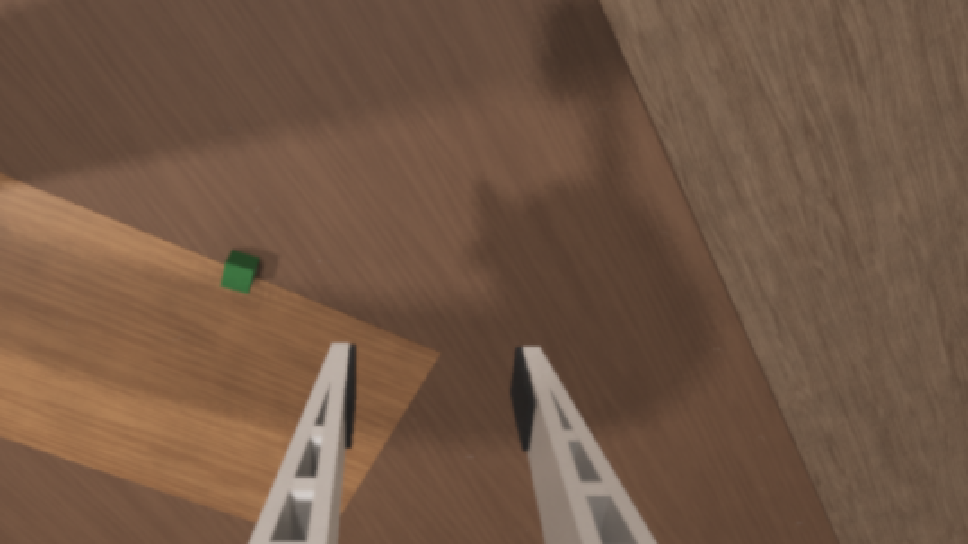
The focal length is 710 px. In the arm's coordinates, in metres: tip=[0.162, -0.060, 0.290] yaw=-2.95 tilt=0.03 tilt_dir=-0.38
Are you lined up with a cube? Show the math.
Cube: pixel (239, 272)
Going straight down, the gripper lands at: (424, 70)
Error right in the image ≈ -0.112 m
Error up in the image ≈ -0.124 m
Image right, in the arm's axes = (cos(yaw), sin(yaw)) = (cos(-2.95), sin(-2.95)) = (-0.982, -0.190)
Image up, in the arm's axes = (-sin(yaw), cos(yaw)) = (0.190, -0.982)
Move = error right × image right + error up × image up = -0.112 × (-0.982, -0.190) + (-0.124) × (0.190, -0.982) = (0.086, 0.143) m
Target = tip + move = (0.162, -0.060) + (0.086, 0.143) = (0.248, 0.083) m
Distance to move = √(0.086² + 0.143²) = 0.167 m
Lined up (within 0.02 m)? 0.167 ≥ 0.02, so no
